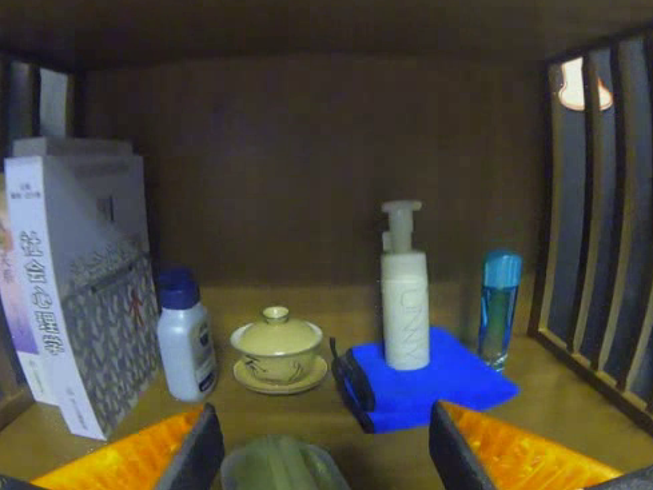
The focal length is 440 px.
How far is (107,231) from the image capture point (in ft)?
1.054

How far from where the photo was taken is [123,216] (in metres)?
0.352

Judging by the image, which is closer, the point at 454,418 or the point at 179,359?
the point at 454,418

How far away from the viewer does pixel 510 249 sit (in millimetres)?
474

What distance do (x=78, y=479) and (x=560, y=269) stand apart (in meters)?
0.489

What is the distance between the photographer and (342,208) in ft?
1.498

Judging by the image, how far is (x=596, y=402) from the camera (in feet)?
1.041

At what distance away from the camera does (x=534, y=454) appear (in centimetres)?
10.1

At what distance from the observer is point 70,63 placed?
1.181 feet

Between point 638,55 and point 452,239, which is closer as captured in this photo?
point 638,55

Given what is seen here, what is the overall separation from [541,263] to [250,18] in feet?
1.392

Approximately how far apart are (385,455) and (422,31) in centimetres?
40.4

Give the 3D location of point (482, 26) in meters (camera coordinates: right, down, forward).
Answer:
(0.135, -0.213, 0.313)

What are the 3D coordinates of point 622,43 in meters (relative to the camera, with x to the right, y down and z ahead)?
(0.255, -0.193, 0.271)

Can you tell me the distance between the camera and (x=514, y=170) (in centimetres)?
45.3

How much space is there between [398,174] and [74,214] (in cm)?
31.7

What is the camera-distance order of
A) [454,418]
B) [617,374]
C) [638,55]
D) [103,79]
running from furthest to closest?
[103,79]
[617,374]
[638,55]
[454,418]
